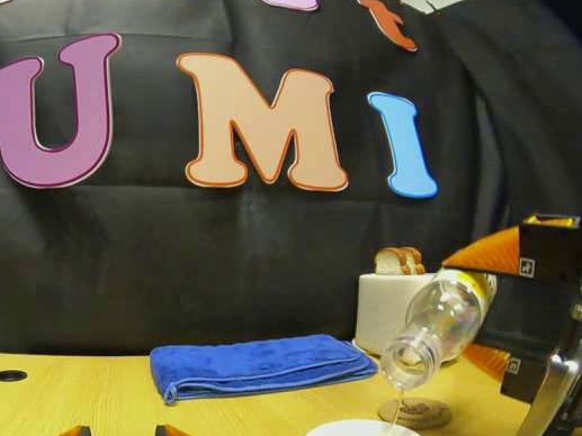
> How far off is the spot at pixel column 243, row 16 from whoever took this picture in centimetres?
About 72.5 cm.
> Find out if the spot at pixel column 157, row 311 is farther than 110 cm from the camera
No.
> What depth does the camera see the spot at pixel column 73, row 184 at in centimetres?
About 52.5 cm.
